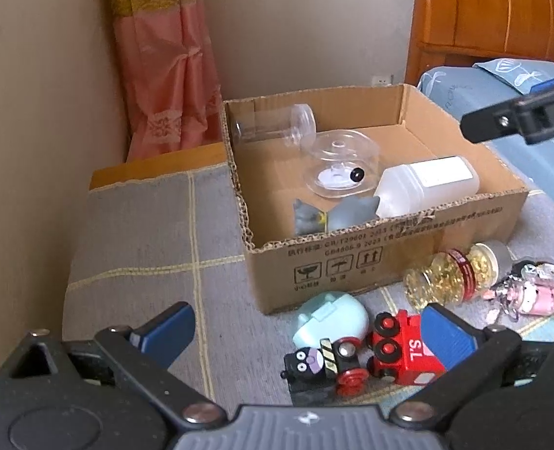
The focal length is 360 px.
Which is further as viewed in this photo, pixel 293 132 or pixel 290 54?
pixel 290 54

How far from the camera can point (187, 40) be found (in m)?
0.749

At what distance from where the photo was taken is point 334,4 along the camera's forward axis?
102.3cm

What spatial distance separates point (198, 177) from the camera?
41.4cm

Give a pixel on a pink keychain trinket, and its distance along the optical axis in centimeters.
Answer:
(531, 290), 24.6 centimeters

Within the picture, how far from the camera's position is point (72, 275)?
311mm

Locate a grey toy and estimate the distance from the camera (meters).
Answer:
[337, 213], 0.282 meters

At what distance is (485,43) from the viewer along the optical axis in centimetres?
97.9

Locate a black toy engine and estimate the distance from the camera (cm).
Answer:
(320, 363), 20.0 cm

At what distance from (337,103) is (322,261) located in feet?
0.864

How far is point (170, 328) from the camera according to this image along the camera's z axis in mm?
116

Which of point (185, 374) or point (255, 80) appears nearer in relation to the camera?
point (185, 374)

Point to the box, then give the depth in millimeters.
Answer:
[361, 254], 255 millimeters

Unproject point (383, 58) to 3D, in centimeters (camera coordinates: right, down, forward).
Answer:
(37.8, -61.2, 118.3)

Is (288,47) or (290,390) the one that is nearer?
(290,390)

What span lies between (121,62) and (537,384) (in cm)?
94.1

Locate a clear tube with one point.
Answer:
(271, 126)

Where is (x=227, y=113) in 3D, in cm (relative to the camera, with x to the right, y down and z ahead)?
(-5.8, -12.7, 40.0)

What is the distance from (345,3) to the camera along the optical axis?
40.26 inches

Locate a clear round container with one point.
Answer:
(342, 164)

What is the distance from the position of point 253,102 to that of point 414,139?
21.5cm

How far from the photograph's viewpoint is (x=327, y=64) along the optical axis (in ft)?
3.837

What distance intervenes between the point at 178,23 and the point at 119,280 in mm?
647
